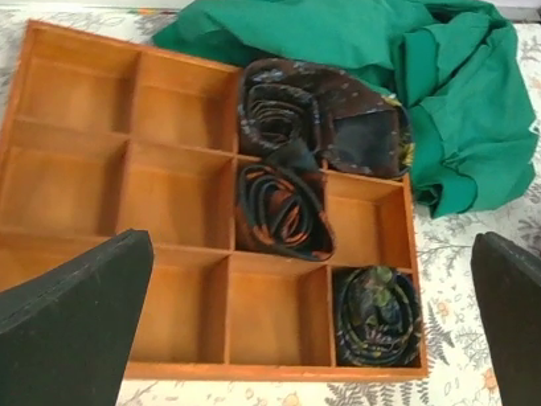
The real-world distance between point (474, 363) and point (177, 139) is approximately 35.1 centimeters.
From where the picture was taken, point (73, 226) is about 44.8 centimeters away.
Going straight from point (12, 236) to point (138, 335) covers 11.4 centimeters.
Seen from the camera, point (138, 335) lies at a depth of 43.9 centimeters.
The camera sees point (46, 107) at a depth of 47.0 centimeters.
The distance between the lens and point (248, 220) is 43.6 centimeters.
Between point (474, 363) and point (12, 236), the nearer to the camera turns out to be point (12, 236).
